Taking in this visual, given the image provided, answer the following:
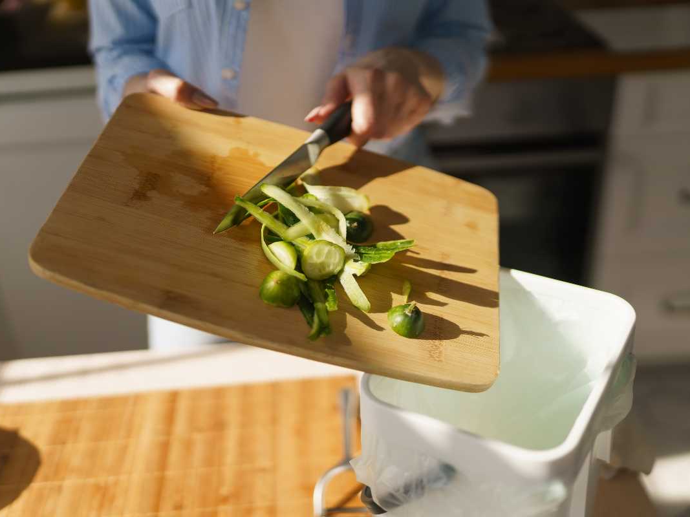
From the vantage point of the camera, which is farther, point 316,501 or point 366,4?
point 366,4

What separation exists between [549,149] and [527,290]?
4.15 ft

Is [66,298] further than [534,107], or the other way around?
[66,298]

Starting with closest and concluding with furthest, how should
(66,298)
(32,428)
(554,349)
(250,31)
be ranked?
1. (554,349)
2. (32,428)
3. (250,31)
4. (66,298)

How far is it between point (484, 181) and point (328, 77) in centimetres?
83

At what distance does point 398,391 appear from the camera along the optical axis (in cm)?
71

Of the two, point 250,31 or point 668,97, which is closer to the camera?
point 250,31

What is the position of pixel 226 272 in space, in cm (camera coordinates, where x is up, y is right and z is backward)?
(-1, -12, -76)

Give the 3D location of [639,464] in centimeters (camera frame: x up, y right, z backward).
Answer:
(-22, 31, -79)

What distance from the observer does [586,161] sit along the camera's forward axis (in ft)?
6.31

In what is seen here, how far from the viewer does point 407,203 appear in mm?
918

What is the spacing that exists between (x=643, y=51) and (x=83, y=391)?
1.46m

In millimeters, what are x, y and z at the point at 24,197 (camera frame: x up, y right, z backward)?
(165, -866, -2048)

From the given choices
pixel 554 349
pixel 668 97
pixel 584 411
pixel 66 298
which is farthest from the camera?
pixel 66 298

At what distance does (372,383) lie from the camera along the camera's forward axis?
625mm

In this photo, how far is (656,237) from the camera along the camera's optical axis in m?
2.10

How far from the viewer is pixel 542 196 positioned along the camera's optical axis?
6.58 feet

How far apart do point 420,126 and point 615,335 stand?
3.06ft

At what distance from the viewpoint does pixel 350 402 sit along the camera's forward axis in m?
0.87

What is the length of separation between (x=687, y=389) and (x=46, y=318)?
2.00m

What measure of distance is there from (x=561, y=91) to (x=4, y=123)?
4.57 feet

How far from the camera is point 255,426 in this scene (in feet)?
2.93

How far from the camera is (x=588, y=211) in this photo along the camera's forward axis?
207cm
